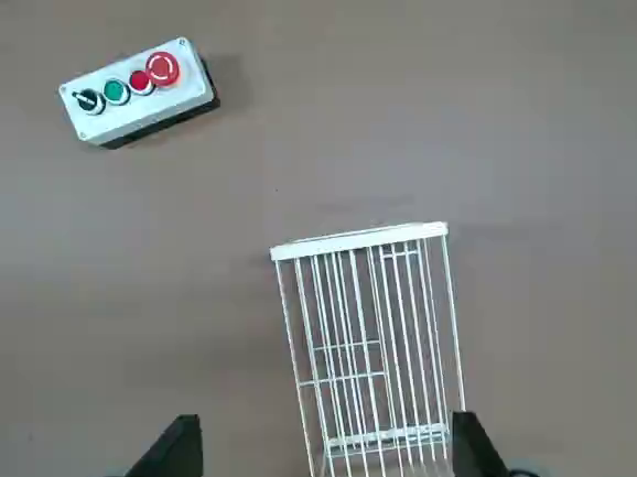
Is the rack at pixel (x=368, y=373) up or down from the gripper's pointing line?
down
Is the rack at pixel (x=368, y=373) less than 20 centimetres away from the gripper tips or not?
no
